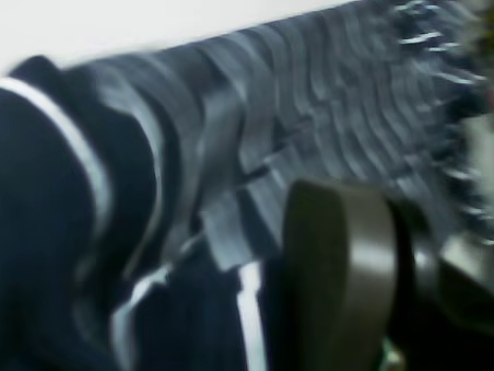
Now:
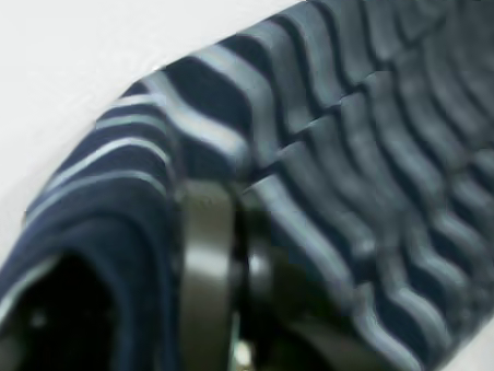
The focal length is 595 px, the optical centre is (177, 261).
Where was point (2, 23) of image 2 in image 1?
out of view
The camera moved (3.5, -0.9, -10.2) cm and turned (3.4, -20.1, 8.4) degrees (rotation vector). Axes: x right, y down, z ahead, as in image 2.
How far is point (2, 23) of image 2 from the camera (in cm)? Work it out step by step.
In image 1: out of view, so can't triangulate
Depth by eye ≈ 19.7 cm
